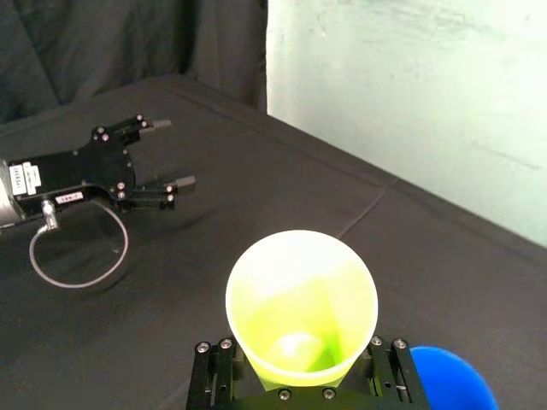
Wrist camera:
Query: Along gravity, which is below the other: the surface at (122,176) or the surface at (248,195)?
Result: The surface at (248,195).
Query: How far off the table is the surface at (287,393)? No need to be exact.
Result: 20 cm.
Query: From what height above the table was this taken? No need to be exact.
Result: 31 cm.
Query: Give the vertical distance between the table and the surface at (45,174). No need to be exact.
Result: 13 cm.
